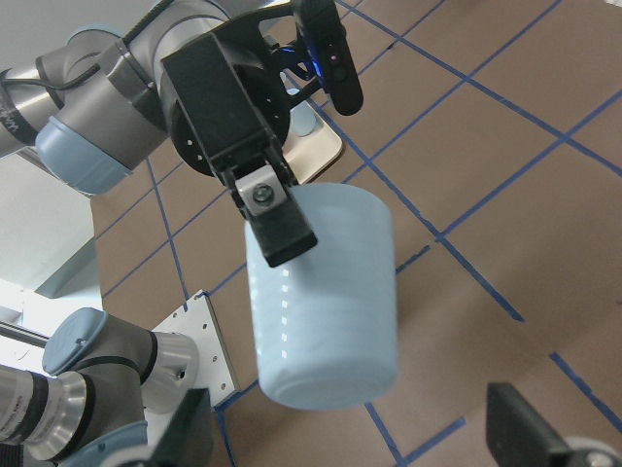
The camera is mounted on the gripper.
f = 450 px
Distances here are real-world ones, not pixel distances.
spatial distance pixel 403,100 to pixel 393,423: 61 cm
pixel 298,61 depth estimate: 31 cm
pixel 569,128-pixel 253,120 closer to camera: Pixel 253,120
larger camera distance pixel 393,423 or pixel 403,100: Pixel 403,100
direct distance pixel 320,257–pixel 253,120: 7 cm
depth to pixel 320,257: 20 cm
